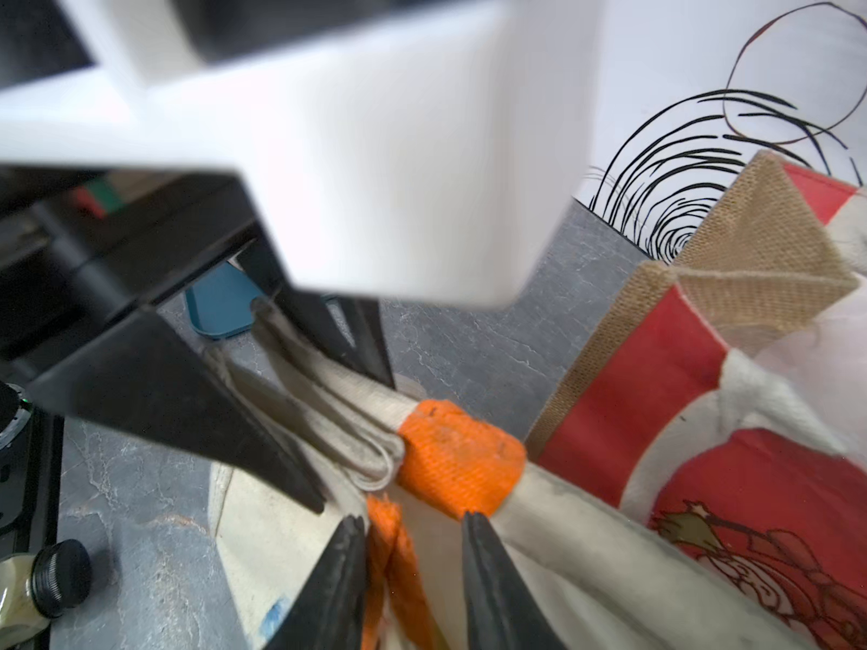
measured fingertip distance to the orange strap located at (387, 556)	1.0 cm
